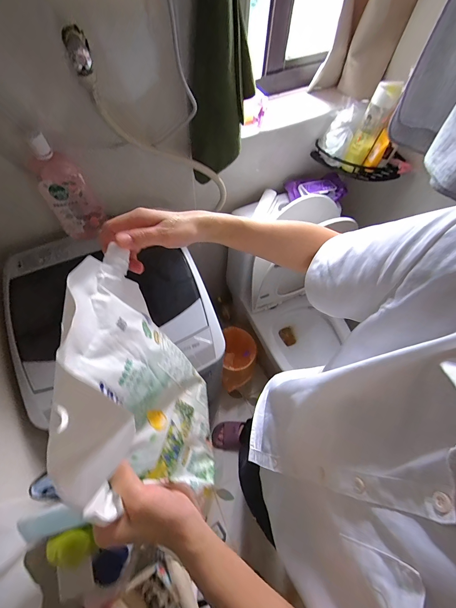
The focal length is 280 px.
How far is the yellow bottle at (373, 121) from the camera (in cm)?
74.5
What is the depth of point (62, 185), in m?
0.605
